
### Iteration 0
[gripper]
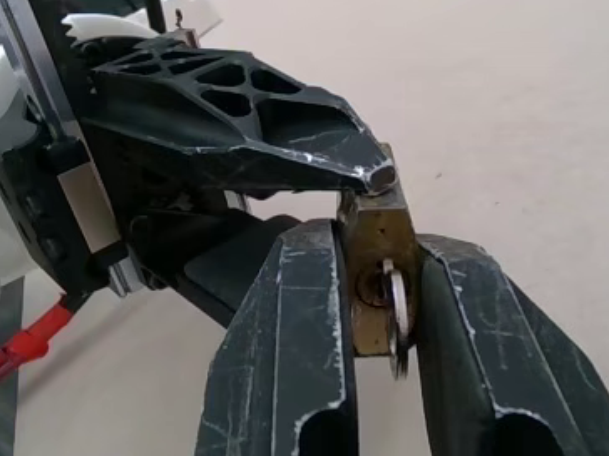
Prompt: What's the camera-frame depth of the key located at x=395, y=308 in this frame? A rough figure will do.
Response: 0.09 m

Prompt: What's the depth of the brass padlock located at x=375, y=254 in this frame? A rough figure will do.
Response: 0.09 m


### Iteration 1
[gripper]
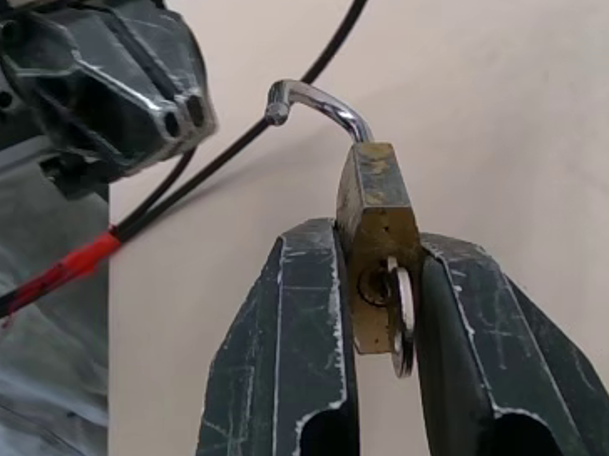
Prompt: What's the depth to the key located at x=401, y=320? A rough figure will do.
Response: 0.09 m

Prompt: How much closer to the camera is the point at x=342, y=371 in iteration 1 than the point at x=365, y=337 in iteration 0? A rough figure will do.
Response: 0.03 m

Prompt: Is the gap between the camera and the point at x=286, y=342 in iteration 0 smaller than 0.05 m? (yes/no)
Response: No

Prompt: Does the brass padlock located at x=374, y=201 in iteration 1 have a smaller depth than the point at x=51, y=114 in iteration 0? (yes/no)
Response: Yes

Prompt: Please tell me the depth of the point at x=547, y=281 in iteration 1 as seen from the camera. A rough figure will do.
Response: 0.21 m

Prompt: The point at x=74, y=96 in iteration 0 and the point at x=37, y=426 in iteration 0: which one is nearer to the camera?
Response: The point at x=74, y=96 in iteration 0

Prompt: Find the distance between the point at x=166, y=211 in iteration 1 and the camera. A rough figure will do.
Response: 0.35 m

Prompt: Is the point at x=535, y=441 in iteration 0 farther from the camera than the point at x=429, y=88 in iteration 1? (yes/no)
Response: No

